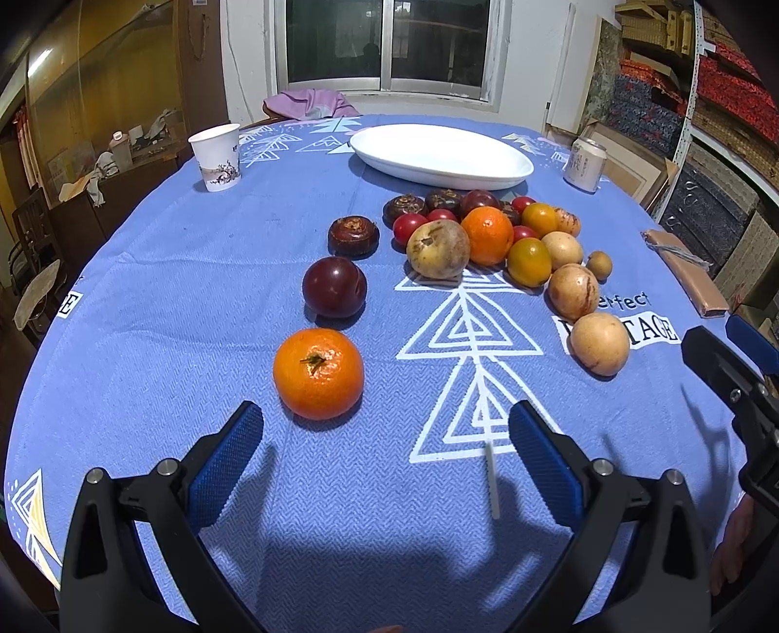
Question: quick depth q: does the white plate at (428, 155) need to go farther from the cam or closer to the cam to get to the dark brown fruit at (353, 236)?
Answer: closer

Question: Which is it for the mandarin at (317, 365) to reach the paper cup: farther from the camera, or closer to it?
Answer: farther

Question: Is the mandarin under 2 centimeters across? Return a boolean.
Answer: false

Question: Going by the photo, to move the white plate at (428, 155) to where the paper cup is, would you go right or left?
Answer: left

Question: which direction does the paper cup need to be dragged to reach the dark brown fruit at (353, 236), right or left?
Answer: right

